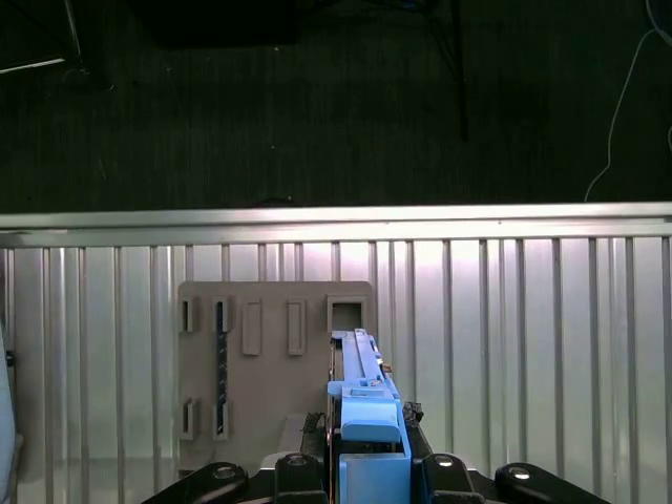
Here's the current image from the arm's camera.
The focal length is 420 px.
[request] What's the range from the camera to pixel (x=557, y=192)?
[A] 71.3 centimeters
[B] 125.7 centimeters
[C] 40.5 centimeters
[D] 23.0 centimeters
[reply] [B] 125.7 centimeters
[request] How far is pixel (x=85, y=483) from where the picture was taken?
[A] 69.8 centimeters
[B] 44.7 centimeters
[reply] [B] 44.7 centimeters
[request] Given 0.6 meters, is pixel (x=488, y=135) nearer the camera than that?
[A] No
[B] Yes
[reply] [A] No
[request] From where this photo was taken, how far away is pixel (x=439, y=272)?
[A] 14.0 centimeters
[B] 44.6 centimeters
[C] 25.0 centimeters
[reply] [B] 44.6 centimeters
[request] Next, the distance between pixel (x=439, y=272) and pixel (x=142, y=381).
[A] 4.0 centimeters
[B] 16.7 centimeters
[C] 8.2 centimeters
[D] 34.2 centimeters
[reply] [D] 34.2 centimeters
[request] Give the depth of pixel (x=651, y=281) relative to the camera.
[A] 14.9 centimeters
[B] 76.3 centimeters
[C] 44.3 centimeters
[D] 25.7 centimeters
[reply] [C] 44.3 centimeters
